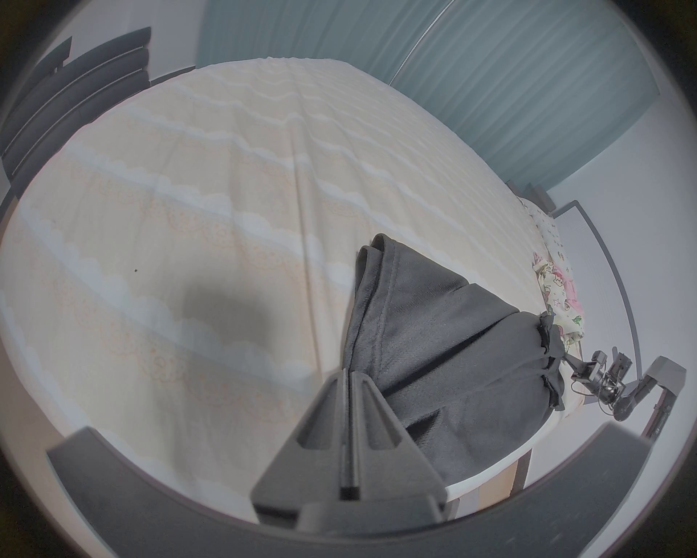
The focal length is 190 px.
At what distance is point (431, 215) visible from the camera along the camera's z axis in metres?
0.222

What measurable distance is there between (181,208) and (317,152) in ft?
0.460

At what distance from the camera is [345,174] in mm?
175

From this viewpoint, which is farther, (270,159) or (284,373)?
(270,159)

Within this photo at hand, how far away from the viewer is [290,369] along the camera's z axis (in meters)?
0.091

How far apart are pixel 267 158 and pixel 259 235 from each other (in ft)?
0.279

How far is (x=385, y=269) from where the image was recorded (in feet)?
0.420

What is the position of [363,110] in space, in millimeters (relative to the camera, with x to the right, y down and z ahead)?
(33, -347, 308)

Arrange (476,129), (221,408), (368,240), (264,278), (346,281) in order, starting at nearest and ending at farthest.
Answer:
(221,408) → (264,278) → (346,281) → (368,240) → (476,129)

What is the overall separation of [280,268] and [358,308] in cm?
5.3

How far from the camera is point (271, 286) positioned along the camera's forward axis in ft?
0.340

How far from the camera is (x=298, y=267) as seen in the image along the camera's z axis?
0.380 ft

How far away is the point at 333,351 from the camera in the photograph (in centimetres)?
10.3

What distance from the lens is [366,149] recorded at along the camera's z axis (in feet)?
0.727

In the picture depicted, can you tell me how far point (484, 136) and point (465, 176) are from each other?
1267 millimetres

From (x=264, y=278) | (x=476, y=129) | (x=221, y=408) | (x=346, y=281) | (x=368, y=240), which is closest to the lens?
(x=221, y=408)

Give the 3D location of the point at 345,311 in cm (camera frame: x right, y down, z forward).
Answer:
(-0.1, 2.0, 11.6)

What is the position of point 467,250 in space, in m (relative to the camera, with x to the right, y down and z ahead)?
(0.165, -0.040, 0.234)

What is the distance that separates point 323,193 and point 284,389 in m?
0.144

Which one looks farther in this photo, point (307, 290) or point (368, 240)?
point (368, 240)

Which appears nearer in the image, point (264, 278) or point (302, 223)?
point (264, 278)

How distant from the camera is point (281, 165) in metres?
0.145

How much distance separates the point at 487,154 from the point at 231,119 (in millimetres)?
1839
